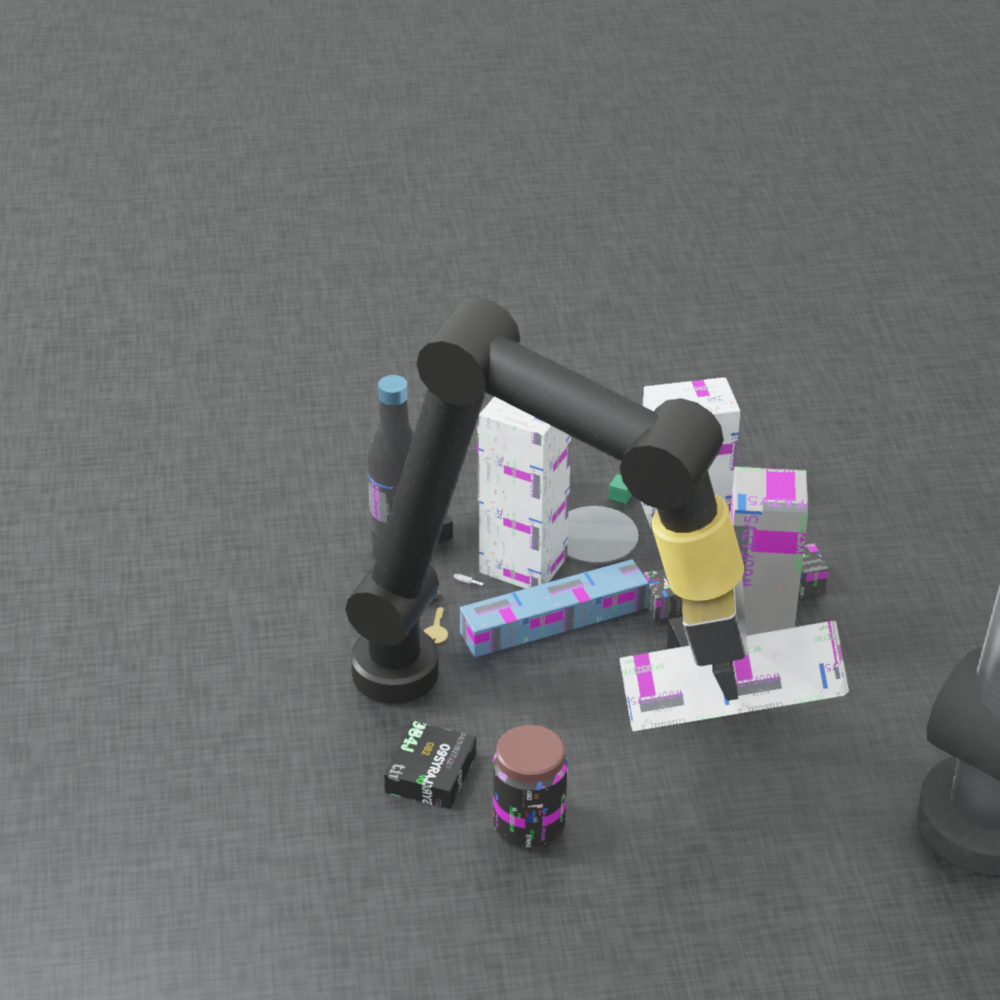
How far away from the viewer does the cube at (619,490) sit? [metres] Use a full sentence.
The cube at (619,490) lies at roughly 2.60 metres from the camera.
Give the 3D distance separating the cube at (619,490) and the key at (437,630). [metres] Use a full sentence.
The straight-line distance between the cube at (619,490) and the key at (437,630) is 0.30 metres.
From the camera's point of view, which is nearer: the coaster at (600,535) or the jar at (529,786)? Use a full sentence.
Comparing the coaster at (600,535) with the jar at (529,786), the nearer to the camera is the jar.
